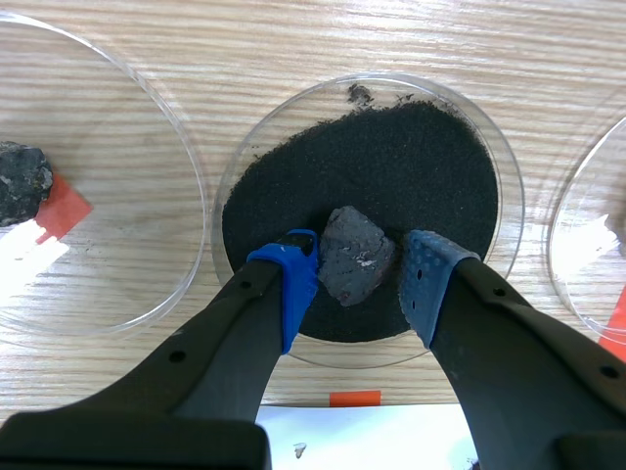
Operator: need distance the spot at (506, 303) to the spot at (545, 65)
Use cm.
Robot: 7.3 centimeters
Operator: is the mineral at pixel (357, 257) closer than 10 centimeters to the camera
Robot: no
Operator: How much distance lies between the iron filings at pixel (401, 166) and the spot at (398, 216), point to point? Use cm.
Robot: 1.6 centimeters
Operator: Check whether the distance from the camera to the spot at (160, 286) exceeds 20 centimeters.
Robot: no
